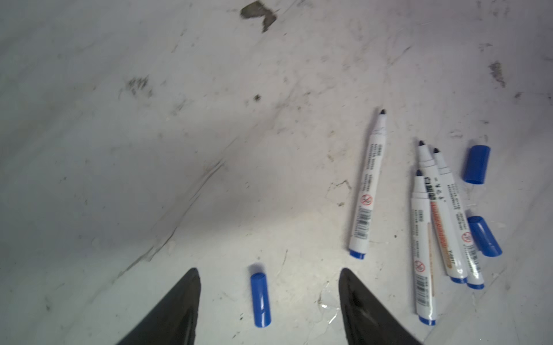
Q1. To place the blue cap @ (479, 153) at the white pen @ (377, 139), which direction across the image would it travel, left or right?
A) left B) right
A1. A

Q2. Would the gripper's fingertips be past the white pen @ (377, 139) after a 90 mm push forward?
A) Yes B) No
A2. B

